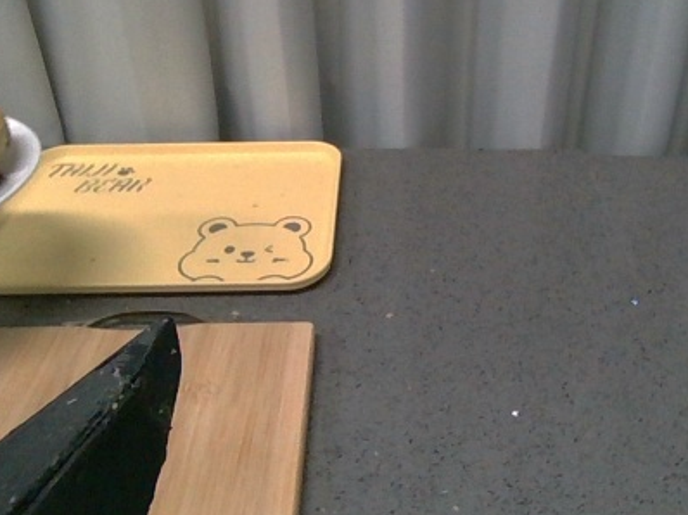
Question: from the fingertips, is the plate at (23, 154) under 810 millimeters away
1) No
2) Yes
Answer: 2) Yes

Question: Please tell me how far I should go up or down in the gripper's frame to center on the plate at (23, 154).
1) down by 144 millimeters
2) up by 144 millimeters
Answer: 1) down by 144 millimeters

